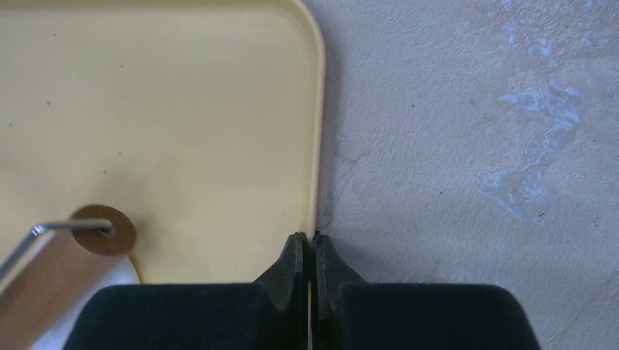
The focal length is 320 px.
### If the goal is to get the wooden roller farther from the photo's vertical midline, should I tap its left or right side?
Right.

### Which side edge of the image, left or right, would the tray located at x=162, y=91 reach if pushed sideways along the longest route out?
Right.

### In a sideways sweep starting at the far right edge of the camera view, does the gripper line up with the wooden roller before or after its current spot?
After.

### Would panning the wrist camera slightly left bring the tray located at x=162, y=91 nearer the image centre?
Yes.

